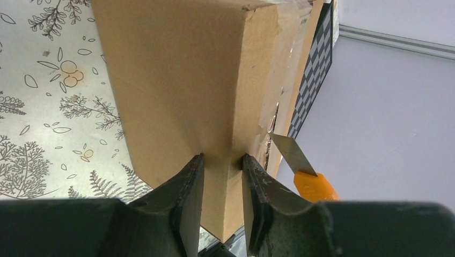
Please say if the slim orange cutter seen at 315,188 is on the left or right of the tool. right
